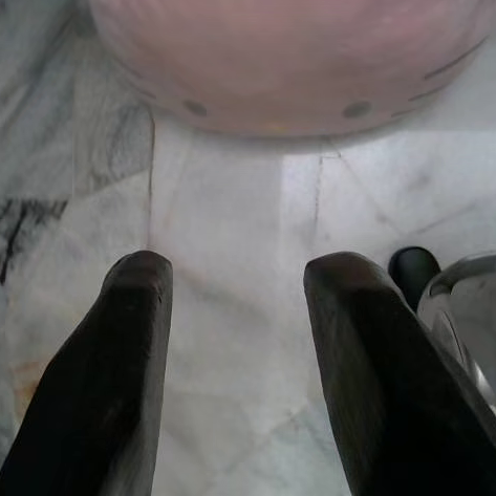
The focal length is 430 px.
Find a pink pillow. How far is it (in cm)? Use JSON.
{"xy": [290, 56], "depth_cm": 38.8}
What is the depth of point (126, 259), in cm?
9.4
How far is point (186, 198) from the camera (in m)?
0.65
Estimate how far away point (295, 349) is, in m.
0.63
